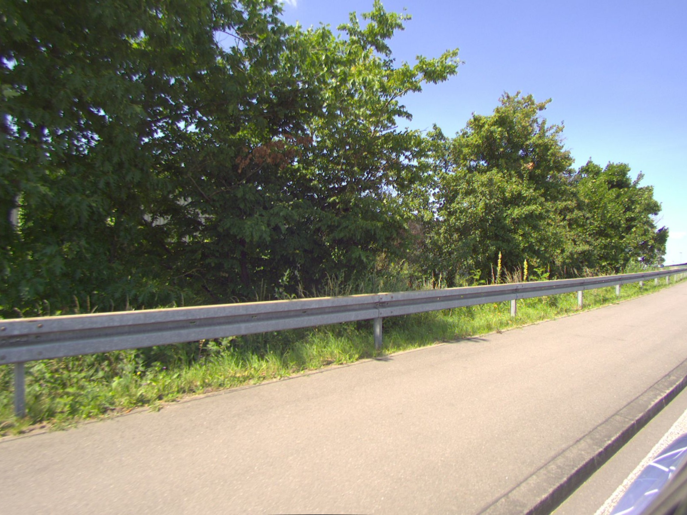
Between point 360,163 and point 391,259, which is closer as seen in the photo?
point 391,259

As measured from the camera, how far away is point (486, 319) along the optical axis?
328 inches

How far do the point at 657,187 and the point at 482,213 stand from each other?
99.7ft

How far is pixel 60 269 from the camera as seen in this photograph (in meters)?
5.42

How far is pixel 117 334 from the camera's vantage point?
19251 millimetres

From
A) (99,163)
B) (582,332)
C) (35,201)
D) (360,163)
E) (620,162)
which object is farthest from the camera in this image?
(620,162)

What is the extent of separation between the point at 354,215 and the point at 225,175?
10.5ft

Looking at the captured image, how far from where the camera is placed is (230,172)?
9.24 meters

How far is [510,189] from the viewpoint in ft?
45.0

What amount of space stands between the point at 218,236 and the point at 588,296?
1062 centimetres

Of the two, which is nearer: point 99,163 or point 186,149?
point 99,163

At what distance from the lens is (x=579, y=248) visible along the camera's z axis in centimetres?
1930

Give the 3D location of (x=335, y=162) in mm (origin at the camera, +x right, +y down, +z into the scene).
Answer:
(-207, -2194, 10227)

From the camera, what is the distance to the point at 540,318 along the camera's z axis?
8871 mm

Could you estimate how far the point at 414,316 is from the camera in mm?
7520

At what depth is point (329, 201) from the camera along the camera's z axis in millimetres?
10284

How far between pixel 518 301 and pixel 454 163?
18.1 ft

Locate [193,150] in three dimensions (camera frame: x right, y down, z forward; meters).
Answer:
(-2.84, -1.94, 7.87)

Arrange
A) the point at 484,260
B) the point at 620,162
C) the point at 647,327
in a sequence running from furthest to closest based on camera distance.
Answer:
1. the point at 620,162
2. the point at 484,260
3. the point at 647,327

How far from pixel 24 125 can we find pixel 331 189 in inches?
255

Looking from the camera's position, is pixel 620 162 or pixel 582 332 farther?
pixel 620 162

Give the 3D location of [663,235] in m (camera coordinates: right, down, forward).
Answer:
(30.07, -2.01, 41.84)

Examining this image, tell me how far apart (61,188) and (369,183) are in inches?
280
